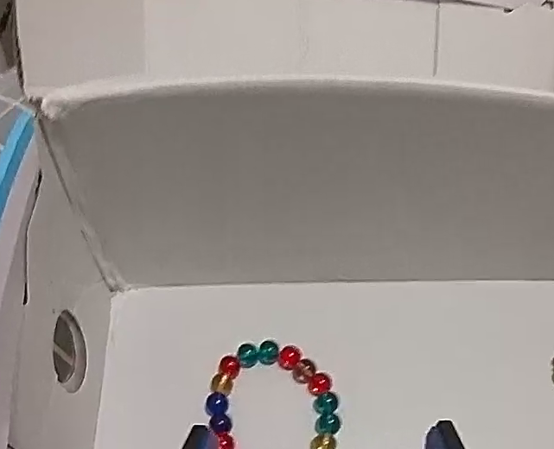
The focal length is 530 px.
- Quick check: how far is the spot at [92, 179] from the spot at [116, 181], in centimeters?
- ~1.0 cm
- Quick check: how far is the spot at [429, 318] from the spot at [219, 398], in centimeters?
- ~11.1 cm
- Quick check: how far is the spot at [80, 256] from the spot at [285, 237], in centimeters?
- ~9.3 cm
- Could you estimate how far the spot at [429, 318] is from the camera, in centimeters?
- ~25.4 cm
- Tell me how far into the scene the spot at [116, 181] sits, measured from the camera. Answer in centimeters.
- ~20.9 cm
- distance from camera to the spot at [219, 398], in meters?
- ~0.220 m
